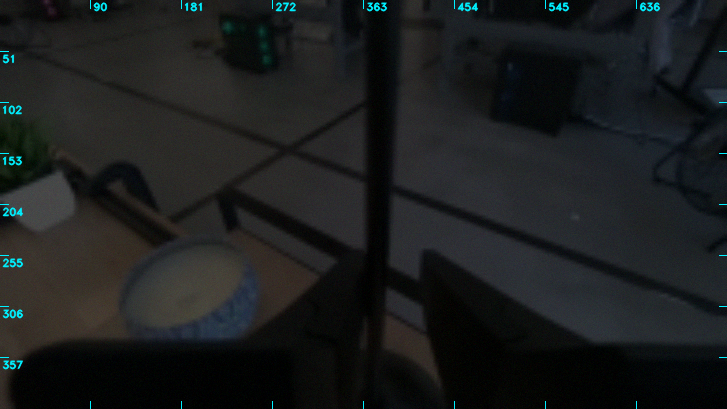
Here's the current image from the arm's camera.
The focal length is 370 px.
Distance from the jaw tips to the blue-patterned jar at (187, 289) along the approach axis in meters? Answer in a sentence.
Along where the gripper points, the separation between its tips and the blue-patterned jar at (187, 289) is 0.053m.
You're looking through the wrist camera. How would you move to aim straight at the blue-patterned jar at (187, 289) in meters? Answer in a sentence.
Getting the TCP in line with the blue-patterned jar at (187, 289) takes 0.094m left and 0.045m down.
